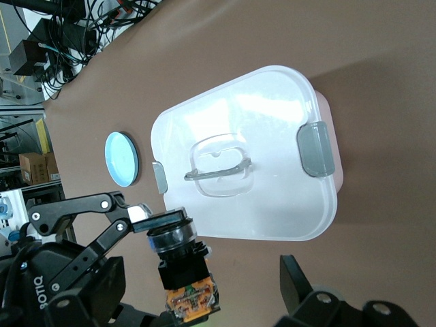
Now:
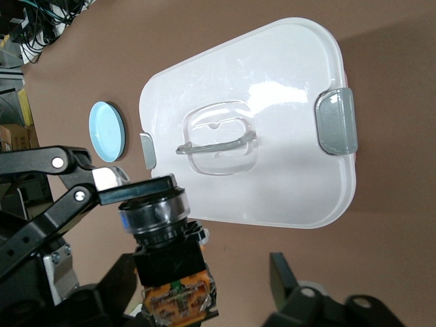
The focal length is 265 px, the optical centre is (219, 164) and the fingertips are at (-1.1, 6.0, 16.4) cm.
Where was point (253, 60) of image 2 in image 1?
[245, 99]
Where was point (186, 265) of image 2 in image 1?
[195, 274]
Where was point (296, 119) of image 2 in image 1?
[282, 148]
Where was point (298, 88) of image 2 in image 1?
[282, 123]
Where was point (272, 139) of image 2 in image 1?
[265, 165]
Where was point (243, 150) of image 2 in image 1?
[241, 175]
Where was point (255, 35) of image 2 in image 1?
[244, 80]
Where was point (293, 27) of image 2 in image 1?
[274, 73]
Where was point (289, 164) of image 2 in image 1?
[280, 185]
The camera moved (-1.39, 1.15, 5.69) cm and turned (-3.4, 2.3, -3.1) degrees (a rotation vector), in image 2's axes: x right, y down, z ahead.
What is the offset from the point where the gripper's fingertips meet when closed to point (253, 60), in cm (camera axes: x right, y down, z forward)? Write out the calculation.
In image 1: (245, 99)
Lens distortion: small
Corrected for the turn = (245, 99) rotated by (3.4, -2.3, 3.1) degrees = (239, 84)
Shift in y = 84 - 60 = 24 px
Pixels from centre = 84 - 164 = -80 px
Depth = (focal length * move down - pixels from centre * move ahead) / shift = (265 * 1.15 - (-80) * 5.69) / 24 = (304.75 - (-455.2)) / 24 = 759.95 / 24 = 31.7 cm
Right of the camera ~ 4.1 cm
Down from the camera ~ -12.6 cm
Offset = (right, down, depth) - fingertips = (4.1, -12.6, 31.7) - (-1.1, 6.0, 16.4) = (5.2, -18.6, 15.3) cm
Would closing now pinch that exact spot? no
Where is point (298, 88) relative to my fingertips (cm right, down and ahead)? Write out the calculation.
In image 1: (282, 123)
Lens distortion: small
Corrected for the turn = (282, 123) rotated by (3.4, -2.3, 3.1) degrees = (274, 110)
Shift in x = 274 - 298 = -24 px
Pixels from centre = 274 - 219 = 55 px
Depth = (focal length * move right - pixels from centre * move ahead) / shift = (265 * (-1.39) - 55 * 5.69) / (-24) = (-368.35 - 312.95) / (-24) = -681.3 / (-24) = 28.4 cm
Right of the camera = (x - centre x) * depth / focal length = (298 - 219) * 28.4 / 265 = 8.5 cm
Down from the camera = (y - centre y) * depth / focal length = (88 - 164) * 28.4 / 265 = -8.1 cm
Offset = (right, down, depth) - fingertips = (8.5, -8.1, 28.4) - (-1.1, 6.0, 16.4) = (9.6, -14.1, 12.0) cm
Would closing now pinch that exact spot? no
